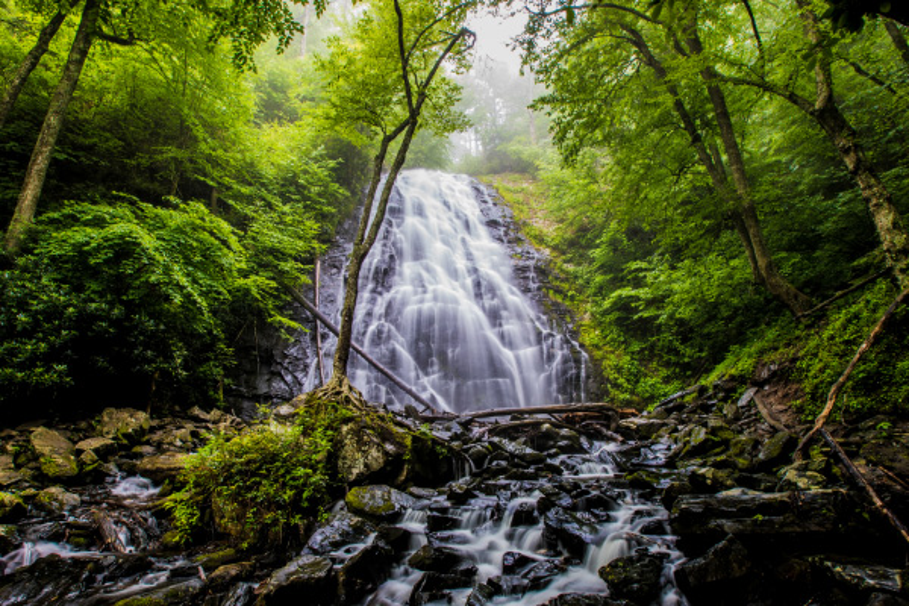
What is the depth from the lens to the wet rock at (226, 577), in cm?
309.1
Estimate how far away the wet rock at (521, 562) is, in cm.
356.6
